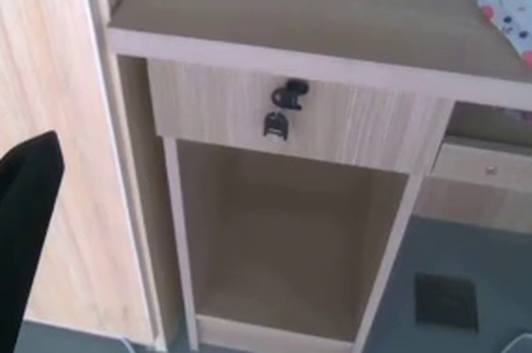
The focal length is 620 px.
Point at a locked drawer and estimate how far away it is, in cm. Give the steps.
Position in the image: (333, 123)
Endpoints: (154, 97), (441, 138)
Span in pixels = √((441 - 154)² + (138 - 97)²) = 290 px
Real span ≈ 27.3 cm
Depth = focal length · real span / span in pixels = 620 · 27.3 / 290 = 58.4 cm
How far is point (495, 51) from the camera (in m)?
0.518
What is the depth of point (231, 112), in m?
0.586
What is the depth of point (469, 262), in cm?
114.5
